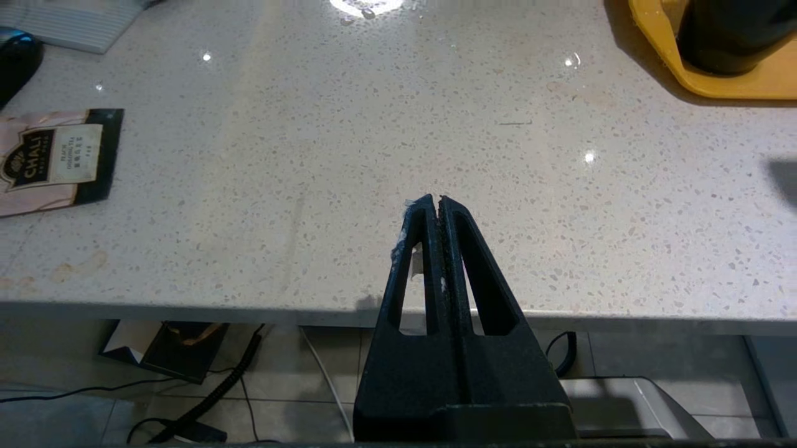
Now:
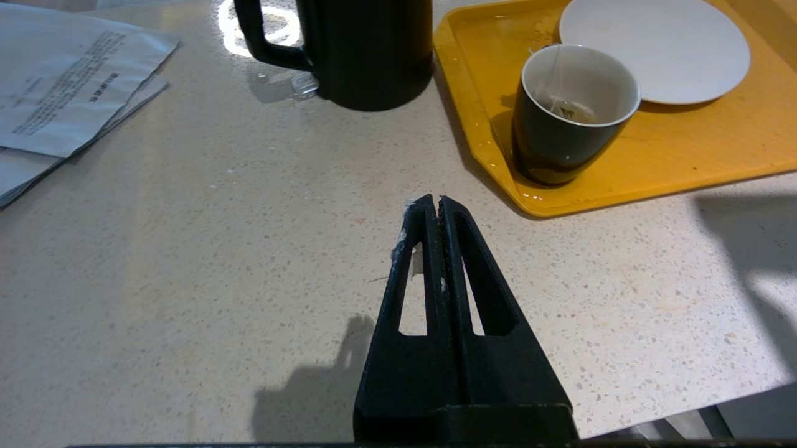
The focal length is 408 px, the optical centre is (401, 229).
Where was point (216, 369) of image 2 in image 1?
[330, 168]
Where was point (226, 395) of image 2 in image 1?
[336, 193]
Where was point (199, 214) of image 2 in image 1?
[332, 39]
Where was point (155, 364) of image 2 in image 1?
[270, 153]
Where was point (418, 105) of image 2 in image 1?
out of view
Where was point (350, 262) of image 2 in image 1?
[482, 104]
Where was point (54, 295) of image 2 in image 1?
[184, 80]
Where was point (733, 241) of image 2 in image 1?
out of view
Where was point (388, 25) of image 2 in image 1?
out of view
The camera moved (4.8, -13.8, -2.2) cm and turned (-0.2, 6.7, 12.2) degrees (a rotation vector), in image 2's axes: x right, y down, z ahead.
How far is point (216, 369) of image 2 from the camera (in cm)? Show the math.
Same point in image 1: (330, 168)
Lens distortion: small
Corrected for the turn = (330, 168) rotated by (0.2, -6.7, -12.2) degrees = (268, 187)
Shift in y = 187 − 369 = -182 px
Pixels from centre = 187 − 229 = -42 px
Depth = (focal length × move down − pixels from centre × move ahead) / shift = (408 × (-13.8) − (-42) × (-2.2)) / (-182) = (-5630.4 − 92.4) / (-182) = -5722.8 / (-182) = 31.4 cm
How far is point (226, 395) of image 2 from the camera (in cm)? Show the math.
Same point in image 1: (336, 193)
Lens distortion: small
Corrected for the turn = (336, 193) rotated by (0.2, -6.7, -12.2) degrees = (280, 211)
Shift in y = 211 − 395 = -184 px
Pixels from centre = 211 − 229 = -18 px
Depth = (focal length × move down − pixels from centre × move ahead) / shift = (408 × (-13.8) − (-18) × (-2.2)) / (-184) = (-5630.4 − 39.6) / (-184) = -5670 / (-184) = 30.8 cm
